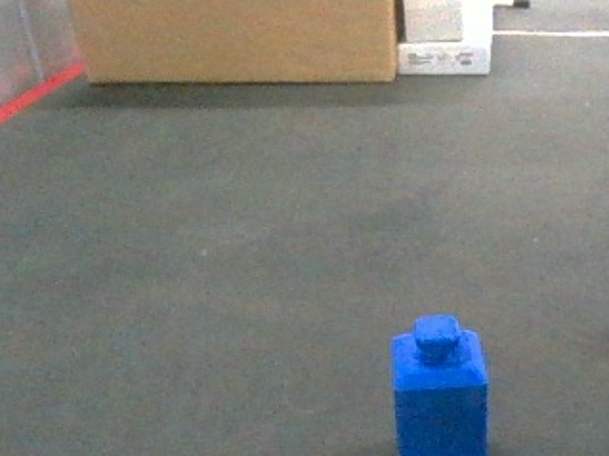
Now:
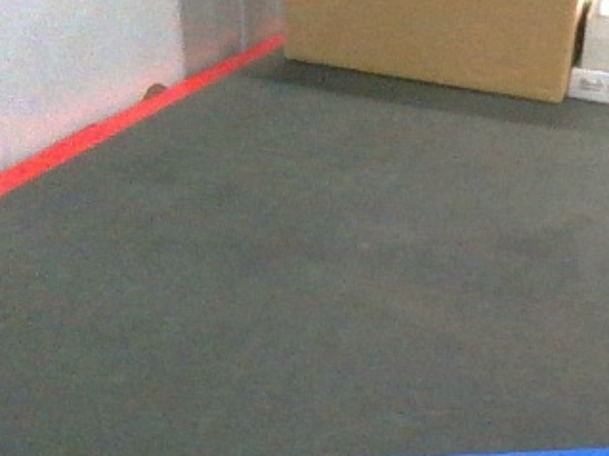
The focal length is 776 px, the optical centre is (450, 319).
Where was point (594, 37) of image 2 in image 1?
[414, 9]
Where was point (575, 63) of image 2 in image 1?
[400, 39]
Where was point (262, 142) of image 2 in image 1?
[72, 169]
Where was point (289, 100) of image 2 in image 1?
[98, 123]
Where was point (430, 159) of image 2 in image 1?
[263, 155]
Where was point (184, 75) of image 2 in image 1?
out of view
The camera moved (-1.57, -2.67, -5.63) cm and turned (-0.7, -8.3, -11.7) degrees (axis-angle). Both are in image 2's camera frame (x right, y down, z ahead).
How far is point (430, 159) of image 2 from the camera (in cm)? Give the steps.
Match in image 1: (263, 155)
Lens distortion: small
Without the rotation = (263, 155) rotated by (0.7, 8.3, 11.7) degrees = (415, 126)
Shift in y = 126 - 159 = -33 px
Pixels from centre = 126 - 319 = -193 px
Depth = (focal length * move down - pixels from centre * move ahead) / shift = (776 * (-2.67) - (-193) * (-5.63)) / (-33) = (-2071.92 - 1086.59) / (-33) = -3158.51 / (-33) = 95.7 cm
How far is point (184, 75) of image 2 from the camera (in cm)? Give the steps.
Match in image 1: out of view, so can't triangulate
Estimated depth ~ 114.6 cm
